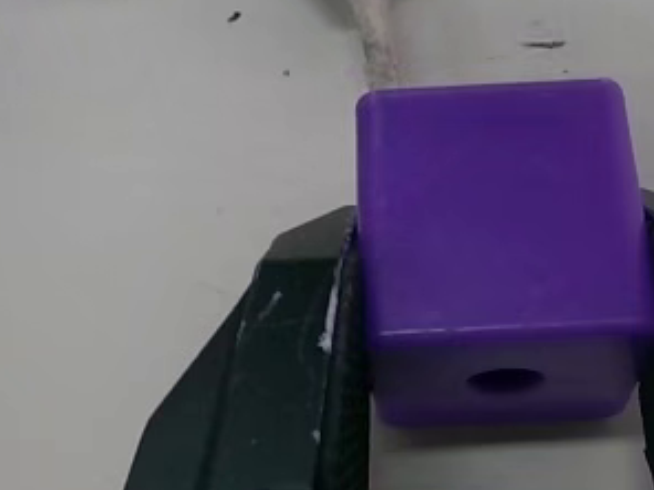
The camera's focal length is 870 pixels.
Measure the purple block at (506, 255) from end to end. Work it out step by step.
Real size ≈ 3.6 cm
Endpoints: (499, 87), (514, 422)
Apparent size = √((514 − 499)² + (422 − 87)²) = 335 px
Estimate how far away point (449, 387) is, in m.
0.085
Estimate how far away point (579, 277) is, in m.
0.078
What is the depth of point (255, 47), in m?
0.131
